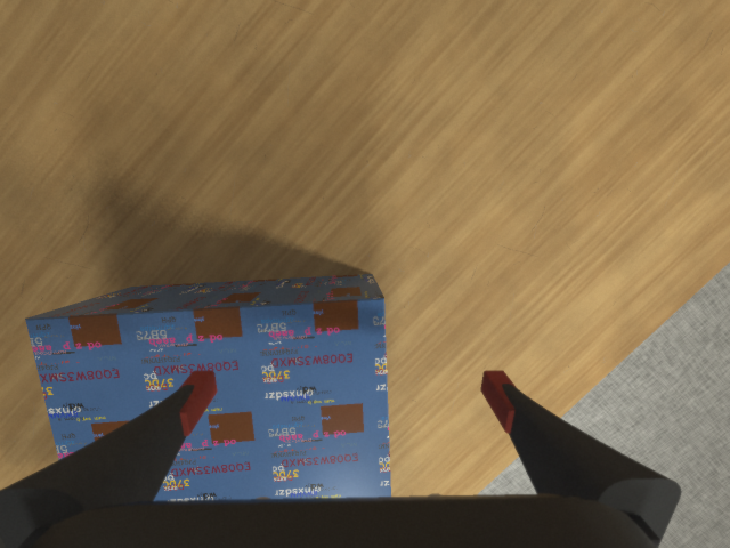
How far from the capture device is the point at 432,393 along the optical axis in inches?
9.92

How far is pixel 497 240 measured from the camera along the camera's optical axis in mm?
234

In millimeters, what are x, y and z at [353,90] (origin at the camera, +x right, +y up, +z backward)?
(-8, 125, -211)

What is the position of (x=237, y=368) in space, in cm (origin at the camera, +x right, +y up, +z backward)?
(-6.6, -4.9, -15.9)

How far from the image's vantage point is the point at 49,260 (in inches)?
8.56

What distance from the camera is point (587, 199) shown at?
23.3 cm

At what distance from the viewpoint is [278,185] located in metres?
0.22

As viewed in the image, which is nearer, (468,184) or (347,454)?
(347,454)

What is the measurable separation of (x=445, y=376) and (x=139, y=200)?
26.2 centimetres

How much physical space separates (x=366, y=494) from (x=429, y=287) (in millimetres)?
140

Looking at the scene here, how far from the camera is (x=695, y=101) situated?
0.23 metres

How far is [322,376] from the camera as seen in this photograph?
0.534 ft

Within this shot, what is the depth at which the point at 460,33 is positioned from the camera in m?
0.21

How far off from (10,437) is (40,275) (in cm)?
13.3

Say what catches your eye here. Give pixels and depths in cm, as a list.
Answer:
- box [267,370]: 16.0 cm

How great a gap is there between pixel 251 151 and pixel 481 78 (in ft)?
0.55

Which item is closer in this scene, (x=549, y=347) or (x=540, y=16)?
(x=540, y=16)

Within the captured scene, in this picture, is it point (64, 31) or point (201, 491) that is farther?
point (64, 31)
